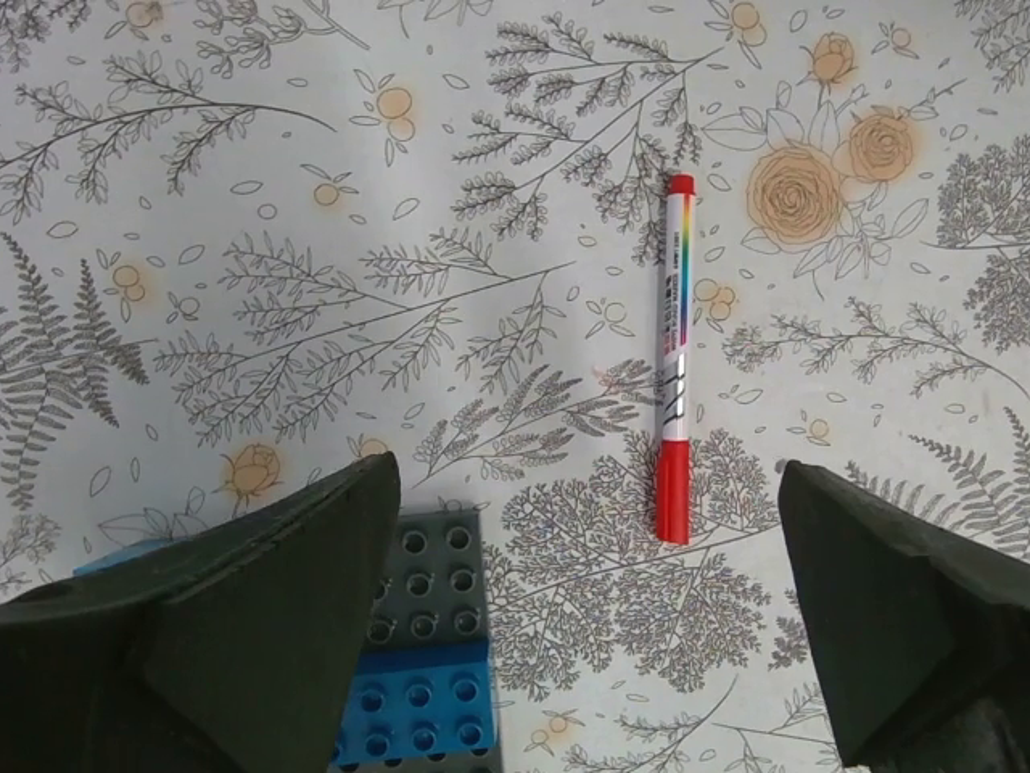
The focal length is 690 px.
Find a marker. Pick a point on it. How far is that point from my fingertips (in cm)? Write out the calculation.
Where the fingertips would meet: at (585, 481), depth ~ 14.9 cm
Marker: at (675, 446), depth ~ 26.5 cm
Ahead = object depth - fingertip depth = 26.5 - 14.9 = 11.6 cm
Right of the fingertips ~ 3.2 cm
Down from the fingertips ~ 0.1 cm
Distance = sqrt(ahead**2 + right**2 + down**2) = sqrt(11.6**2 + 3.2**2 + 0.1**2) = 12.0 cm
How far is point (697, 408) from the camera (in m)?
0.274
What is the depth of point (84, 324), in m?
0.251
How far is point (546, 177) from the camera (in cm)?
26.3
